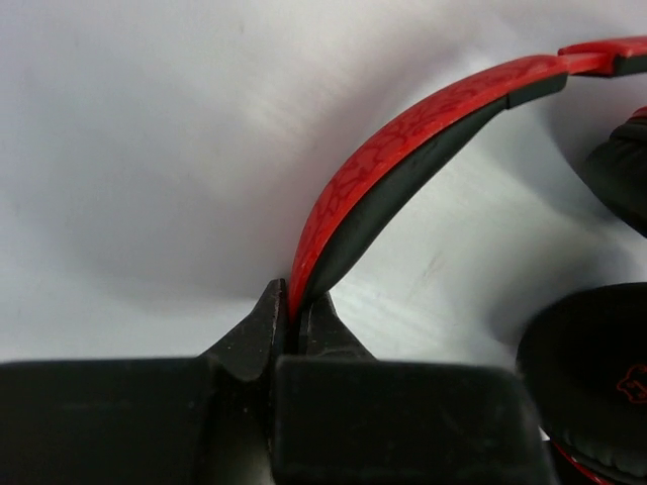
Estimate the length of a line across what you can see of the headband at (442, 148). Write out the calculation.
True size ≈ 9.6 cm
Opposite edges: (296, 252), (595, 41)
Size in the image = √((595 − 296)² + (252 − 41)²) = 366 px
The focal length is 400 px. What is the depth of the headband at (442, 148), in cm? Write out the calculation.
Distance from the camera = focal length × true size ÷ size in the image = 400 × 9.6 ÷ 366 = 10.5 cm
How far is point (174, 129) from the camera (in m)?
0.119
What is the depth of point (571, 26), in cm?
12.9
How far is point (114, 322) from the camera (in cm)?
14.2
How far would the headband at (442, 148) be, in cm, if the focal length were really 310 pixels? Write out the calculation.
Distance from the camera = focal length × true size ÷ size in the image = 310 × 9.6 ÷ 366 = 8.1 cm
